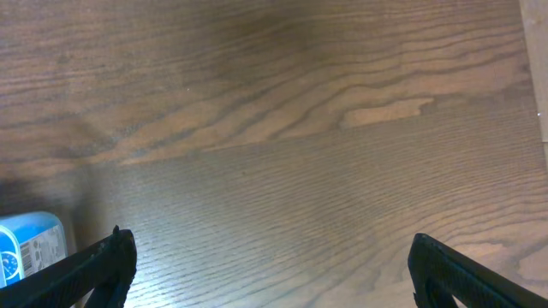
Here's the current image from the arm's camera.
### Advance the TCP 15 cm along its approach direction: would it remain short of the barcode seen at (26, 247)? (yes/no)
no

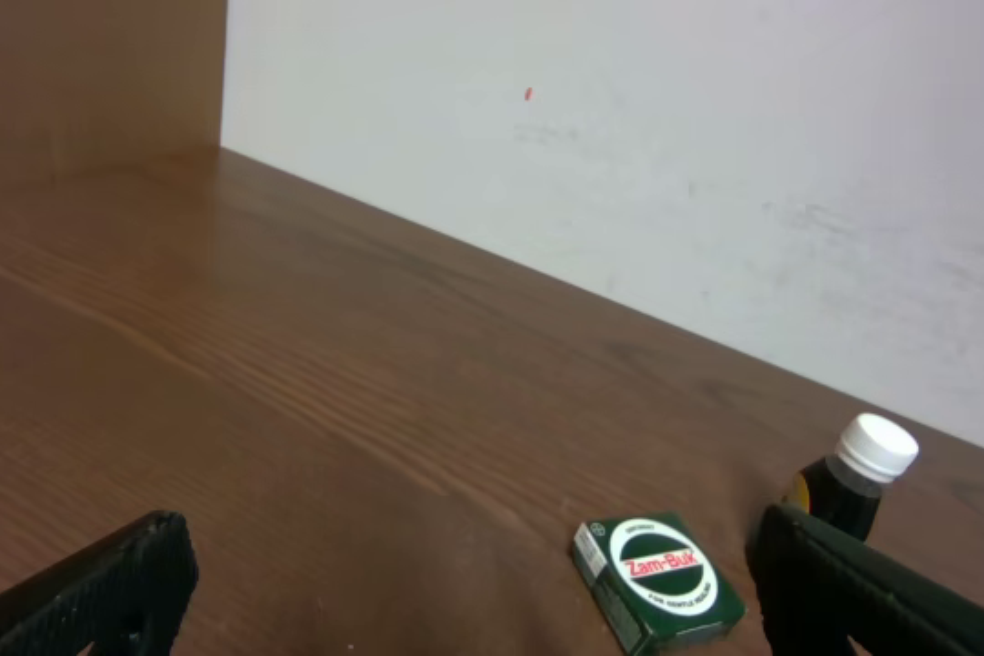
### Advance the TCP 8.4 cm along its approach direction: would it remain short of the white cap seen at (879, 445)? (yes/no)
yes

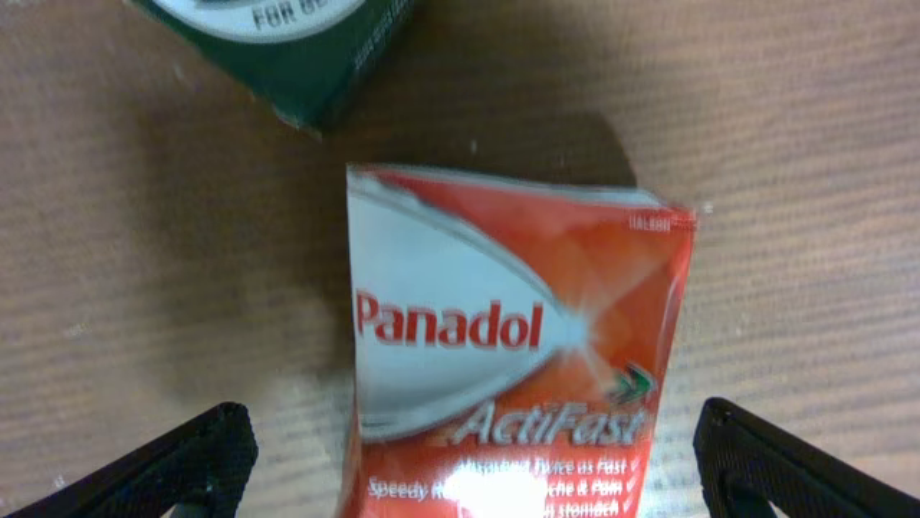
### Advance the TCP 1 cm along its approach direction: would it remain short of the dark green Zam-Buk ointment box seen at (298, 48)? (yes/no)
yes

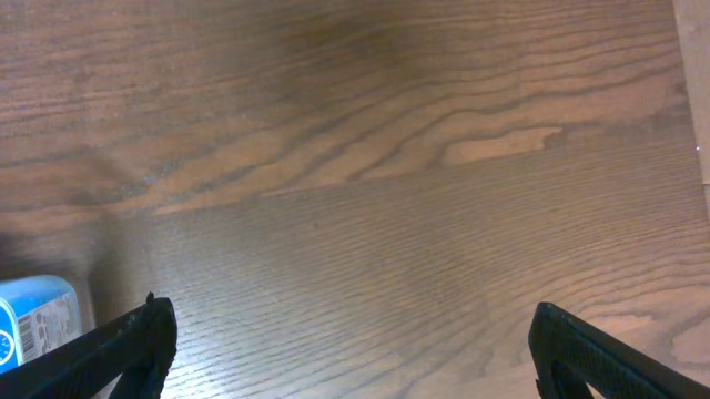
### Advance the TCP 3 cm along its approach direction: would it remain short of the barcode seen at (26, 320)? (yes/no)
yes

